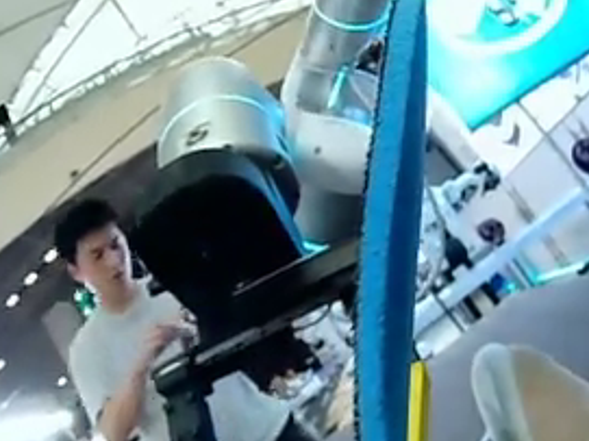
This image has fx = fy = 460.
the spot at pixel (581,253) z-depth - 380 centimeters
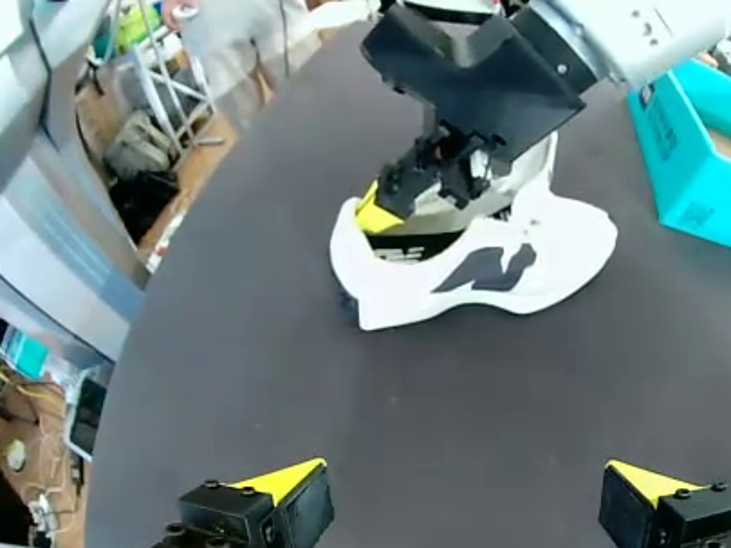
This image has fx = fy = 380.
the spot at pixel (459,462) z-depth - 29 centimeters
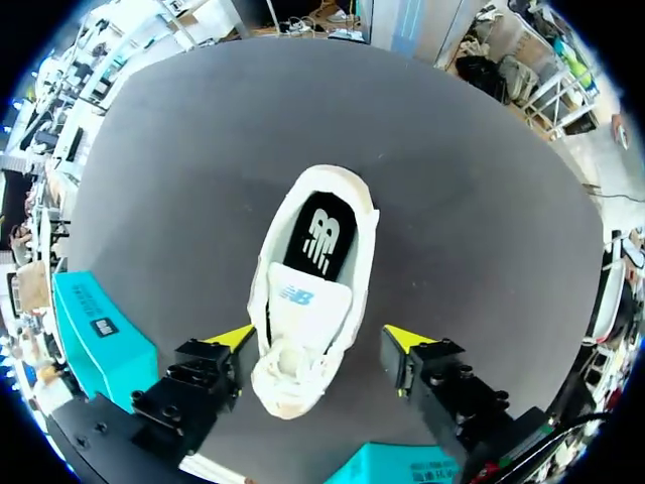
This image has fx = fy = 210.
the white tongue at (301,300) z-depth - 15 centimeters
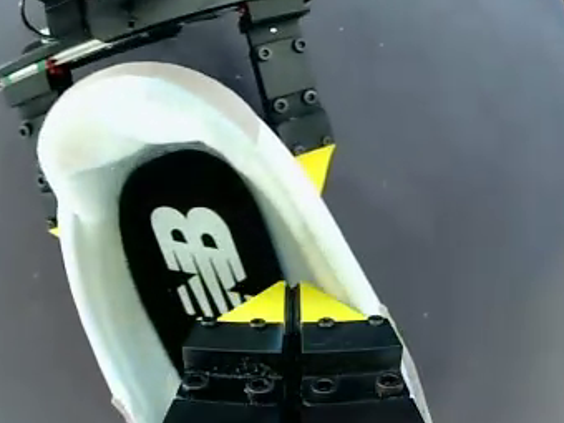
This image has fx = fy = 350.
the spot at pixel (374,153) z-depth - 19 centimeters
